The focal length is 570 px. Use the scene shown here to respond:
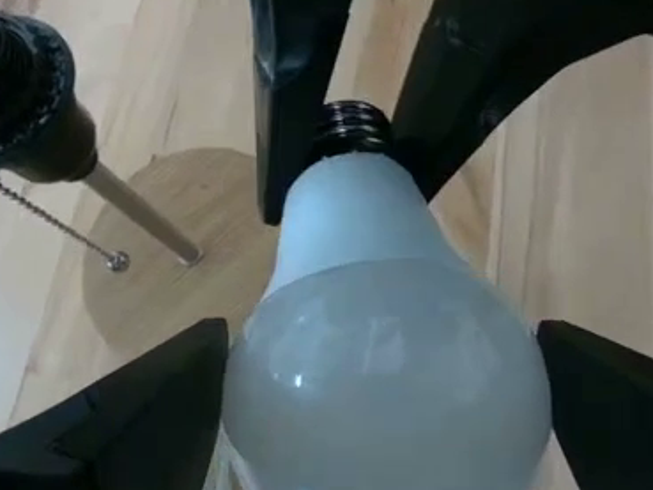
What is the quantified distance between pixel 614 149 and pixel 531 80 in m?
0.267

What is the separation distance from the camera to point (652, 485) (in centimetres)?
7.4

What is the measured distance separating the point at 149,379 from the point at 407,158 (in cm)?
8.2

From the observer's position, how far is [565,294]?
328 mm

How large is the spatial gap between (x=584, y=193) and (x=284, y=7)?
293 mm

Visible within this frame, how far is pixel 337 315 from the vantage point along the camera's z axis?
8.8cm

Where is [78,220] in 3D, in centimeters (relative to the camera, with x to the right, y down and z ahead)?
(-17.0, -1.7, 39.4)

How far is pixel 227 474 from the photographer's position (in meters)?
0.313

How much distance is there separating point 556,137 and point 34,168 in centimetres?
30.0

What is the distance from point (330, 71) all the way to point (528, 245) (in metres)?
0.261

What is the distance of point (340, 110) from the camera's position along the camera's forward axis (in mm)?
132

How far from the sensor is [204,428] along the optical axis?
0.298 feet

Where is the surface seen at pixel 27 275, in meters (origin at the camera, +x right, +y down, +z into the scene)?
(-0.201, 0.020, 0.386)

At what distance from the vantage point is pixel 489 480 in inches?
3.33

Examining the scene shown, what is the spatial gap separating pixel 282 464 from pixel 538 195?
0.303 m

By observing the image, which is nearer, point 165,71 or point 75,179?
point 75,179

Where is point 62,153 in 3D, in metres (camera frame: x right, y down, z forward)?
(-0.087, -0.031, 0.190)

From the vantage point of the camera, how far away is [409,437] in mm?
83

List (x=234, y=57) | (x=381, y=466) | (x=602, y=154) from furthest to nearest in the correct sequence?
(x=234, y=57)
(x=602, y=154)
(x=381, y=466)

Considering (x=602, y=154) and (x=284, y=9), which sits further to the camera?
(x=602, y=154)

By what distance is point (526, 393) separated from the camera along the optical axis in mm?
88

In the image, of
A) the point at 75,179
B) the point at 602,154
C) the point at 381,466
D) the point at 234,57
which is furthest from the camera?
the point at 234,57

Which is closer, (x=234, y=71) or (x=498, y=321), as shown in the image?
(x=498, y=321)
